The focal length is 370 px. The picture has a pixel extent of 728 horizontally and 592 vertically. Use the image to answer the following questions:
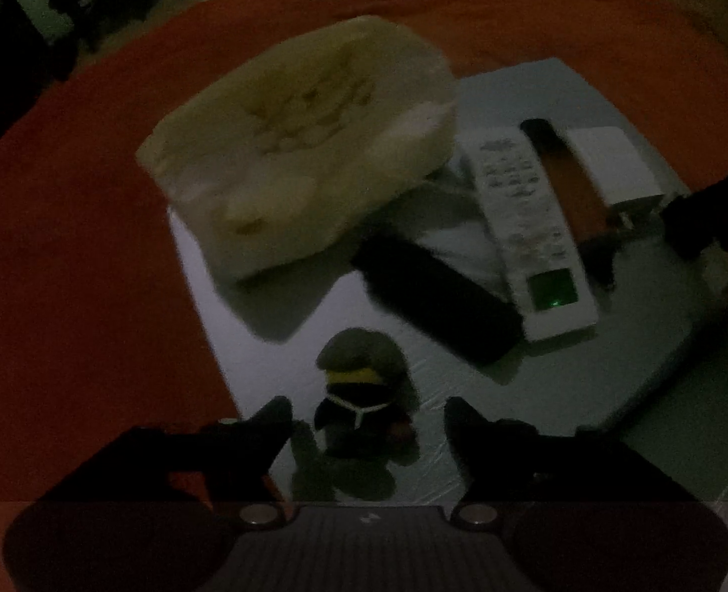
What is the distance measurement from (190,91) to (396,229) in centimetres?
26.7

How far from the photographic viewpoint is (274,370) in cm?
18.2

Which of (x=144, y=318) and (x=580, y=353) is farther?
(x=144, y=318)

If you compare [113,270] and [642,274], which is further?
[113,270]

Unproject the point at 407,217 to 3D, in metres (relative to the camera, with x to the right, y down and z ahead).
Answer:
(0.023, -0.042, 0.198)

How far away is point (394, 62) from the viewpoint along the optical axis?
0.152 metres

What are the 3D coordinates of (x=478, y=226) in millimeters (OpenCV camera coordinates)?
(61, -38, 192)

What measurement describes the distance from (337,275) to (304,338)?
0.119 ft

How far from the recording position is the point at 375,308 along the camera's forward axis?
0.185m

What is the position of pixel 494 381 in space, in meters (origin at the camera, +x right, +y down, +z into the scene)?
(0.062, 0.040, 0.167)

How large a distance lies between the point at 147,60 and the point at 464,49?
0.366m

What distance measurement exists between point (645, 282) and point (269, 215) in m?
0.210

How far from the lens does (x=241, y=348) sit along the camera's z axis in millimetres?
188

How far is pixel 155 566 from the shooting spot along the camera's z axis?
0.039 meters

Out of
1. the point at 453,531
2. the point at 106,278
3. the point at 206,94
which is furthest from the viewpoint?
the point at 106,278

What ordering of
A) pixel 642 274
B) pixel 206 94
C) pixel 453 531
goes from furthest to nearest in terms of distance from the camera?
pixel 642 274, pixel 206 94, pixel 453 531

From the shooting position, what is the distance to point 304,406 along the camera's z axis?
6.81 inches

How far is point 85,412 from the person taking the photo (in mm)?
202

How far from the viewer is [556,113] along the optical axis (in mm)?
227

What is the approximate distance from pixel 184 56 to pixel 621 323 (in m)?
0.473

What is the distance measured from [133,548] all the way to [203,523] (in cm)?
1.4

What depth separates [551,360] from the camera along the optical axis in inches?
6.60
